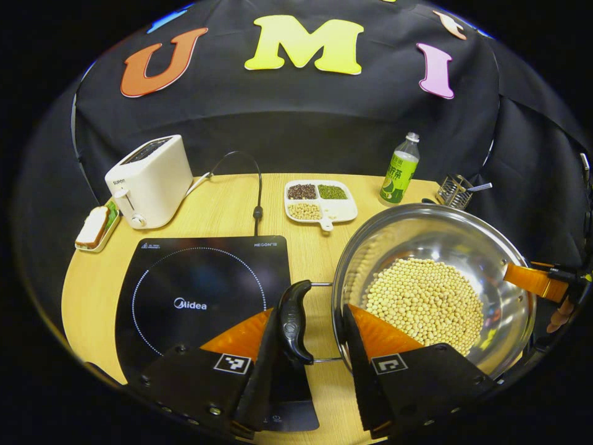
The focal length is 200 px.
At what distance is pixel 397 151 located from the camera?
36.0 centimetres

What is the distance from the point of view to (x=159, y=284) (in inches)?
8.31

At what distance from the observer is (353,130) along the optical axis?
54.4cm

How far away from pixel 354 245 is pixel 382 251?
0.069 metres

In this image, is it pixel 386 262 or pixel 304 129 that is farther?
pixel 304 129

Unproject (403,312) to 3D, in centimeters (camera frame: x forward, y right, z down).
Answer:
(19.0, 12.7, 12.4)

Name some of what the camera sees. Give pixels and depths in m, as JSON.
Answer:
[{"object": "round steel pot", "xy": [455, 240], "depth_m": 0.228}, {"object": "black induction cooktop", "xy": [201, 290], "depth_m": 0.216}]

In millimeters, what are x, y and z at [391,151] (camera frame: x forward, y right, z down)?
(573, 317, -276)

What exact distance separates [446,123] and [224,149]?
30.14 inches

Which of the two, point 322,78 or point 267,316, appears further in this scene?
point 322,78

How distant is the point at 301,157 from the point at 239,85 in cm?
34.6

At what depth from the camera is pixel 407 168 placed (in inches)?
14.07

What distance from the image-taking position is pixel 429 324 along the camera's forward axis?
171 millimetres

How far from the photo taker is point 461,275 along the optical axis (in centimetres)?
21.6

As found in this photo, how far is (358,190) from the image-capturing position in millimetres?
492

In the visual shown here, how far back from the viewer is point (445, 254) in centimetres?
23.8

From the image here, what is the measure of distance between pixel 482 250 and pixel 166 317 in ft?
1.505

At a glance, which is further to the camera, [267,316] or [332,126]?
[332,126]
